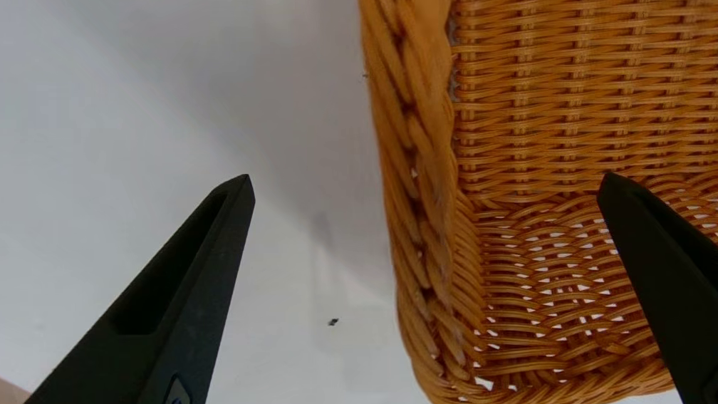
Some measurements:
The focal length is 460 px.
depth to the surface at column 13, row 327 - 21 cm
distance from camera to the surface at column 366, row 187 - 20 cm
the surface at column 446, row 23 rearward offset from the surface at column 445, row 239 - 6 cm
